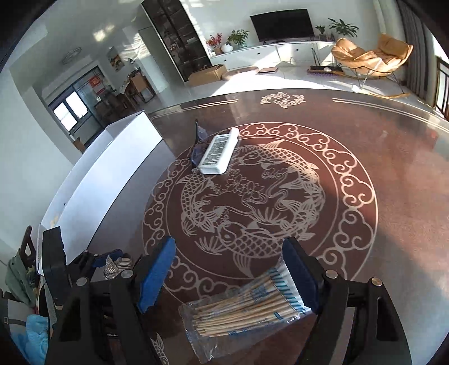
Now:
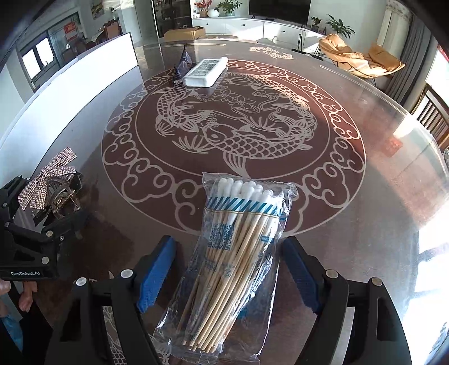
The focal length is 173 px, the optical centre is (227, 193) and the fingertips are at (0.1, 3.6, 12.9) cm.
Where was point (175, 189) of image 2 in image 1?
[199, 285]
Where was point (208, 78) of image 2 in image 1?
[219, 166]
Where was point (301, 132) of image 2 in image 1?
[305, 218]
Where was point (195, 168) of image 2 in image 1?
[212, 268]
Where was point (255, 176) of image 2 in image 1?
[257, 274]
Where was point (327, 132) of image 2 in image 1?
[334, 206]
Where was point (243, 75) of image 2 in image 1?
[253, 149]
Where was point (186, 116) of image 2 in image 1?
[204, 214]
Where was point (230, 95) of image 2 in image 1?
[241, 183]
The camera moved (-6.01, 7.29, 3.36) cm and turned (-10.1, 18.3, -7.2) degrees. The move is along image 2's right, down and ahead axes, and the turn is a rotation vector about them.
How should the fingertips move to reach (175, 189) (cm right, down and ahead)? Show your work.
Match in image 1: (199, 285)
Lens distortion: too large to triangulate
Depth ≈ 14.8 cm
Right of the camera = (x − centre x) × depth / focal length = (175 − 227) × 14.8 / 173 = -4.4 cm
Down from the camera = (y − centre y) × depth / focal length = (189 − 193) × 14.8 / 173 = -0.3 cm
Offset = (right, down, depth) − fingertips = (-4.4, -0.3, 14.8) − (0.1, 3.6, 12.9) = (-4.5, -3.9, 1.9) cm
If I closed now, would that point be between the fingertips? no
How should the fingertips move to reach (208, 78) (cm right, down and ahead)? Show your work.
Match in image 1: (219, 166)
Lens distortion: too large to triangulate
Depth ≈ 21.5 cm
Right of the camera ≈ -2.7 cm
Down from the camera ≈ -17.1 cm
Offset = (right, down, depth) − fingertips = (-2.7, -17.1, 21.5) − (0.1, 3.6, 12.9) = (-2.8, -20.7, 8.6) cm
If I closed now, would that point be between the fingertips? no
